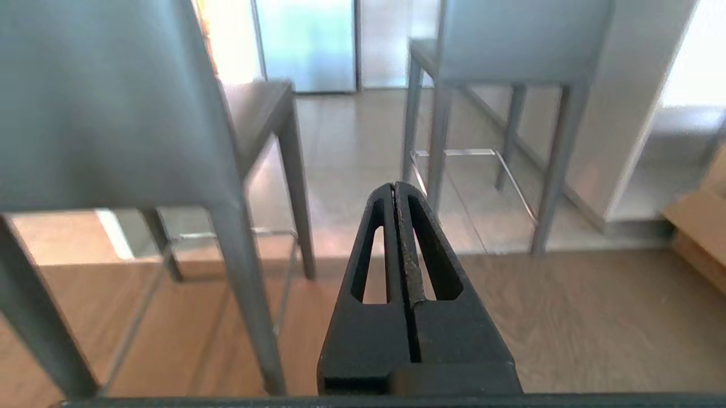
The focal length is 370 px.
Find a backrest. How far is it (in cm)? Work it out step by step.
Position in the image: (510, 40)
Edges: (437, 41), (602, 41)
Apparent size = 602 - 437 = 165 px
Physical size ≈ 37.6 cm
Depth = focal length * physical size / apparent size = 370 * 37.6 / 165 = 84.3 cm
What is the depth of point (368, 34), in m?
2.541
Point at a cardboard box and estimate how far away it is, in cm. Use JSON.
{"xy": [696, 213], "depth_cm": 105.3}
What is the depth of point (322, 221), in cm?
135.1
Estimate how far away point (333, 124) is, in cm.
215.9
